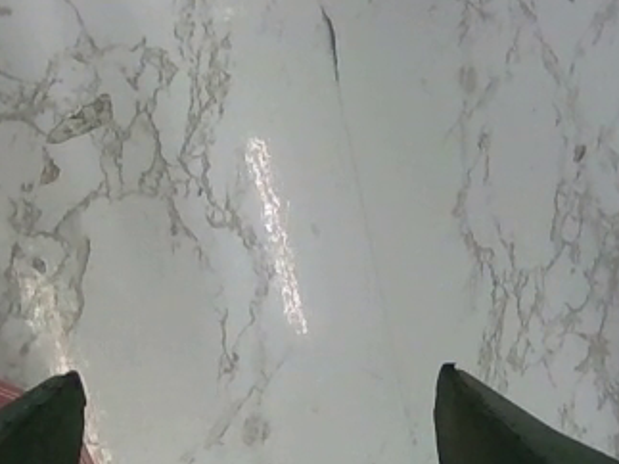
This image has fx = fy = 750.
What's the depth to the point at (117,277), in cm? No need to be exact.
Looks like 26 cm.
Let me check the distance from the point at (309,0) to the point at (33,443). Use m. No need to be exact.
0.24 m
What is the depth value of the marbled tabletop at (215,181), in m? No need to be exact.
Around 0.28 m.
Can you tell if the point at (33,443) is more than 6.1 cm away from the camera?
Yes.
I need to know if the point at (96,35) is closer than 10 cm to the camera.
No.
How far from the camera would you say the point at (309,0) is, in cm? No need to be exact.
Depth: 31 cm.
